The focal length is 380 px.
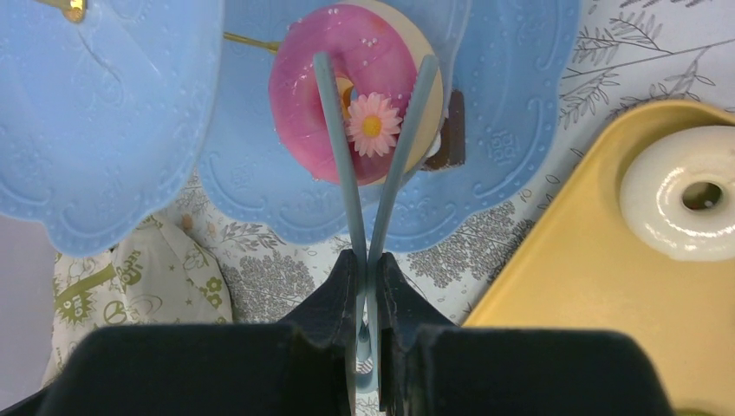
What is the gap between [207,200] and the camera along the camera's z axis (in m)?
0.423

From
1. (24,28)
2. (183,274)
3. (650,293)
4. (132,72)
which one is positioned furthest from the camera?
(183,274)

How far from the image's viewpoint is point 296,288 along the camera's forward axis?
1.246 feet

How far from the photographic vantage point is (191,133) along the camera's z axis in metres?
0.095

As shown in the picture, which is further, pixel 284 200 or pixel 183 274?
pixel 183 274

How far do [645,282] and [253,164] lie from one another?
0.247m

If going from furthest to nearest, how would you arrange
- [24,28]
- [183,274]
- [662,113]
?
[183,274], [662,113], [24,28]

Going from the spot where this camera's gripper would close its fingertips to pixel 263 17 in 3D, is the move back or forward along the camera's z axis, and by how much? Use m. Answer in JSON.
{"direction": "forward", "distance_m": 0.049}

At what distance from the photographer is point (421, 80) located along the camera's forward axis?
112 mm

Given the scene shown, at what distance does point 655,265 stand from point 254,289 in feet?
1.180

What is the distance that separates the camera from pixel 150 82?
0.105 meters

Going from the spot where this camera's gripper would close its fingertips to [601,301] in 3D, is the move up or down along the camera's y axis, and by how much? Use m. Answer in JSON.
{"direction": "down", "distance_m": 0.039}

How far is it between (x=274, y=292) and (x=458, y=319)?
0.655 feet

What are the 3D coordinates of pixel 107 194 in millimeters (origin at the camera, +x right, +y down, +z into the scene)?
(-86, -6, 120)

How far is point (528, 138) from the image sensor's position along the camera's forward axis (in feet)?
0.760

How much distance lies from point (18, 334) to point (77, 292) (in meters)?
0.102

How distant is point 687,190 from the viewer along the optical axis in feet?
0.628

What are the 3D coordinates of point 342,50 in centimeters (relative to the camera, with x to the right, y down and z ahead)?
(-0.9, -5.2, 12.0)

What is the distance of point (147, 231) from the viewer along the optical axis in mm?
407

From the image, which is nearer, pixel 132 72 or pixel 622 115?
pixel 132 72

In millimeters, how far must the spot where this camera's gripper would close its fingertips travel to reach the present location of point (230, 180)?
125

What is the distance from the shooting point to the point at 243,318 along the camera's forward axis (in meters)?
0.435

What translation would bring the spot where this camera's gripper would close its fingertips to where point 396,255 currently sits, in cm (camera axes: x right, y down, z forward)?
(2.2, 1.7, 16.3)

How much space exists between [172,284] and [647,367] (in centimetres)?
44.8

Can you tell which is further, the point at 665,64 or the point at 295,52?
the point at 665,64

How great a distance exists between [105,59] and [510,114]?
0.215m

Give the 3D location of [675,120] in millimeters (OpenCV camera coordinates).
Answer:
(164, -49, 200)
